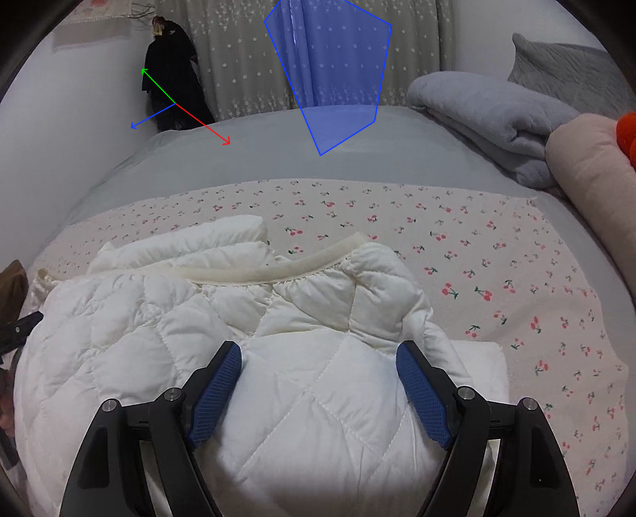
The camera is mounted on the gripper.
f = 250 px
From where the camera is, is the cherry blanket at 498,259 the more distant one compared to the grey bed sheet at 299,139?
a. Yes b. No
b
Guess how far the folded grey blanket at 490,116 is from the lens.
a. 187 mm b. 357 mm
b
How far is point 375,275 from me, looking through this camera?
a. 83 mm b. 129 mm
b
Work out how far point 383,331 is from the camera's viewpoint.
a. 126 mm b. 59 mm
a
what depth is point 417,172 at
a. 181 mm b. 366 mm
b
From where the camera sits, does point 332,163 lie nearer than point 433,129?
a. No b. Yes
b
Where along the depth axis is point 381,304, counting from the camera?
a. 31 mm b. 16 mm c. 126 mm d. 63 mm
c
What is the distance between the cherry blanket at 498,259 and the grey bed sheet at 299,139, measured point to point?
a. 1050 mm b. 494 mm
b
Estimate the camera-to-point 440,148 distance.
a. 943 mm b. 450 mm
b
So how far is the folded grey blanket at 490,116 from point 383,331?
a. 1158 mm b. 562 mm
b
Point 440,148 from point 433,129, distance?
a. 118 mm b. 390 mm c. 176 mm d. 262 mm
c
